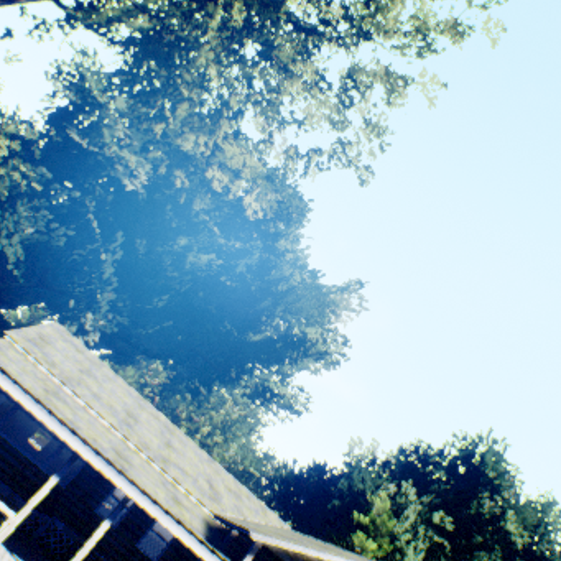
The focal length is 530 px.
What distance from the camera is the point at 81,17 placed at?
12.5 m

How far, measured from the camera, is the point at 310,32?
1467 cm

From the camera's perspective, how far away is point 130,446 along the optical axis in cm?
2015

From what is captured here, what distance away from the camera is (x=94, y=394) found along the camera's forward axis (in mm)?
20814

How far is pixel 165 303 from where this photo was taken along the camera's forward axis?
48.6m

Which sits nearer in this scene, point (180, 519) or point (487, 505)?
point (180, 519)

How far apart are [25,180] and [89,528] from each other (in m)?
29.8

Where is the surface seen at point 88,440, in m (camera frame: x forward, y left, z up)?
(15.66, 5.60, -4.65)

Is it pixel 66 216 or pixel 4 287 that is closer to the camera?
pixel 66 216

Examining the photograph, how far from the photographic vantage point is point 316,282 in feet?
173

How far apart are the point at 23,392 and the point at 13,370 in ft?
3.33

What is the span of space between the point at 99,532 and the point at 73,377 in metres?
6.62

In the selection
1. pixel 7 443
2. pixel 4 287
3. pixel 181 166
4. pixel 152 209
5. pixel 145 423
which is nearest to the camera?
pixel 7 443

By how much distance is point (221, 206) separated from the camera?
47.5 m

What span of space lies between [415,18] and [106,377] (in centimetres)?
1917

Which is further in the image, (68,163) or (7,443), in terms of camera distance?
(68,163)

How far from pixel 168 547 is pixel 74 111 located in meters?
33.8

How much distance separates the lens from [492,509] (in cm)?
5015

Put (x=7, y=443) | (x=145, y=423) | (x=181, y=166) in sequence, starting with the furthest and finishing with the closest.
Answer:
(x=181, y=166)
(x=145, y=423)
(x=7, y=443)

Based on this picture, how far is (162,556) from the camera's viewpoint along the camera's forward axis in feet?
65.9

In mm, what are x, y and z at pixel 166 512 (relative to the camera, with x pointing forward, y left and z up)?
(15845, 3338, -6853)

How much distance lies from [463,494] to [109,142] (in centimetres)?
4935

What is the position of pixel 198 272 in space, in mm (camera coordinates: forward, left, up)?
(46833, 7220, 767)
